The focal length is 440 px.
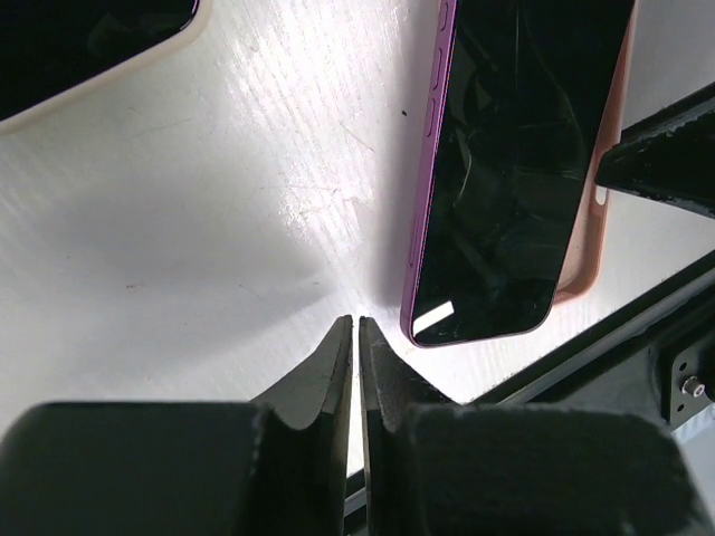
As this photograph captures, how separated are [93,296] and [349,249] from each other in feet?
0.279

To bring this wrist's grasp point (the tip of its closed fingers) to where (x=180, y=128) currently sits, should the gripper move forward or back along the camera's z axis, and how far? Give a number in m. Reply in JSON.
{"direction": "back", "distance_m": 0.023}

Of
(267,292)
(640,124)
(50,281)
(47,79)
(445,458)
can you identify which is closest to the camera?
(445,458)

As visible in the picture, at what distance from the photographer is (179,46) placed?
4.45 inches

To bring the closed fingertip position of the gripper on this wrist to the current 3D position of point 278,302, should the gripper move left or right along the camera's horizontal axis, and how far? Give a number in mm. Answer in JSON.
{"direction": "left", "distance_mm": 28}

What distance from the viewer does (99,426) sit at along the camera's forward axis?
0.033 metres

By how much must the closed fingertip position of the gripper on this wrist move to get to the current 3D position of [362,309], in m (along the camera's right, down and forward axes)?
(0.003, -0.003, 0.026)

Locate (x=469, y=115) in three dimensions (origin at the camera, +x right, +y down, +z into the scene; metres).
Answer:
(0.036, -0.053, 0.145)

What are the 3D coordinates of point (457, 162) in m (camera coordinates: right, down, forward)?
(0.033, -0.039, 0.150)

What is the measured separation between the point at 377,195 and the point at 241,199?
0.048 meters

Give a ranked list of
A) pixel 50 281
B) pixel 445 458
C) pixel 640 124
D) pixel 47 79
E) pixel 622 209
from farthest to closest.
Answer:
pixel 622 209 → pixel 640 124 → pixel 50 281 → pixel 47 79 → pixel 445 458

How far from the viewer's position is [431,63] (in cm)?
14.6

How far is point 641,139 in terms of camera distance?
152 mm

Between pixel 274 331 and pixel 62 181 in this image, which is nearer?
pixel 62 181

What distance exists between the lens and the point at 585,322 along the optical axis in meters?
0.233

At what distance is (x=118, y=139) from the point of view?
0.122 meters

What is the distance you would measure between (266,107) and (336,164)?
2.9 centimetres

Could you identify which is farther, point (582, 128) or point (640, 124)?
point (640, 124)

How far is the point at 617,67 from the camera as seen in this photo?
0.170 metres

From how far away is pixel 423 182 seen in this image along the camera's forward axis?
15.6 centimetres

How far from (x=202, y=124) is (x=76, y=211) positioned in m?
0.044

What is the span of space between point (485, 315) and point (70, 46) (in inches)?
6.33

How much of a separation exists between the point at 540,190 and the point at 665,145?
4.2 cm

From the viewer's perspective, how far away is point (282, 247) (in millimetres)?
152

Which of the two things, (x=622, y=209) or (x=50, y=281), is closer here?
(x=50, y=281)

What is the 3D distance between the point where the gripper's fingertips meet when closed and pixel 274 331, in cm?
3.4

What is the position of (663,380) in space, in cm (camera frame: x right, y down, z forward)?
(19.6, 6.8, 28.0)
